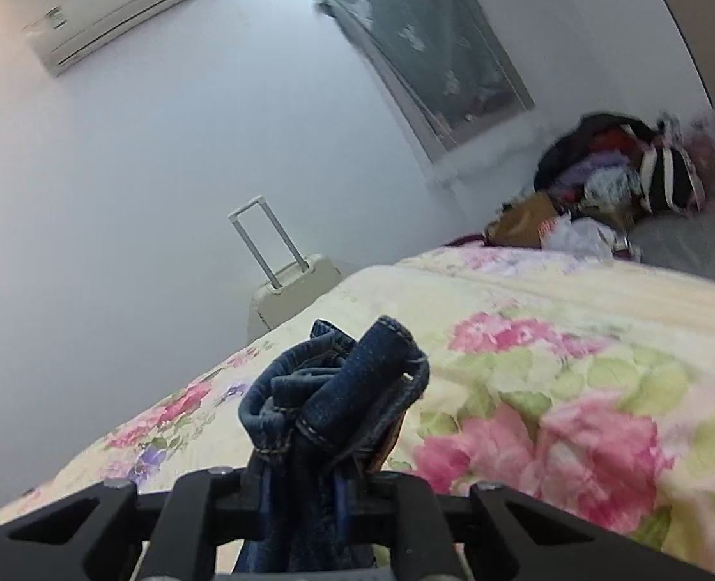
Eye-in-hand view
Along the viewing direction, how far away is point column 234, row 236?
2.05 m, roughly.
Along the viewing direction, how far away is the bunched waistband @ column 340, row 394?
0.11 m, roughly.
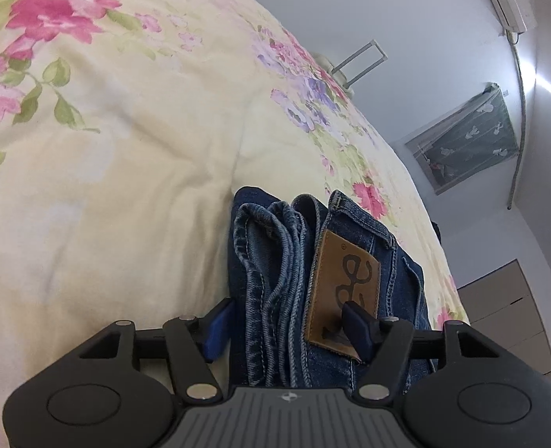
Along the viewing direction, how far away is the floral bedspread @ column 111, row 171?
0.13 m, roughly.
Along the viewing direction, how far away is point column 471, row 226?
3.05 m, roughly.
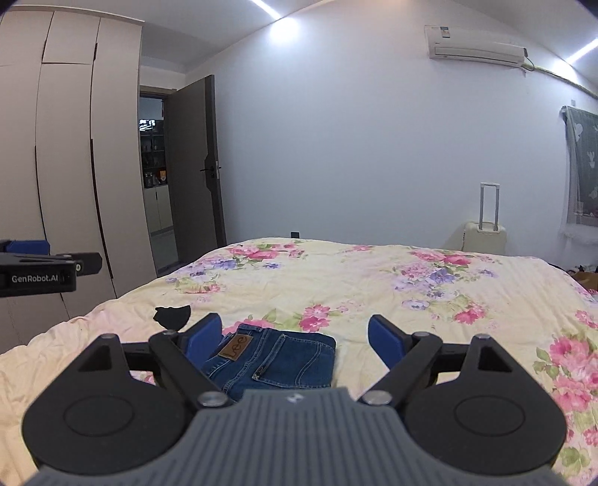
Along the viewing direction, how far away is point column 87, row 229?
1.49 m, roughly.
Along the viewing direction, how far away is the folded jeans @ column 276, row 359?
0.53 m, roughly.
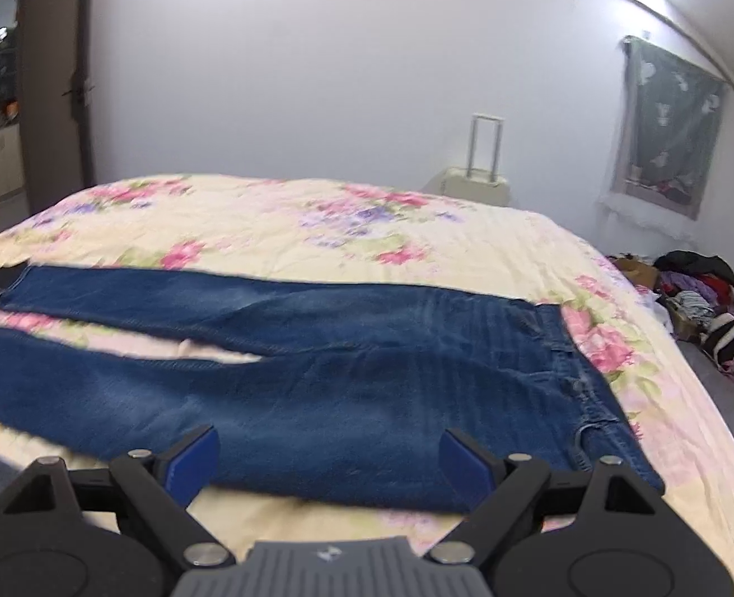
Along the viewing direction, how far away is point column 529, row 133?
2.22 m, roughly.
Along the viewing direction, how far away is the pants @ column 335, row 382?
0.46 m, roughly.
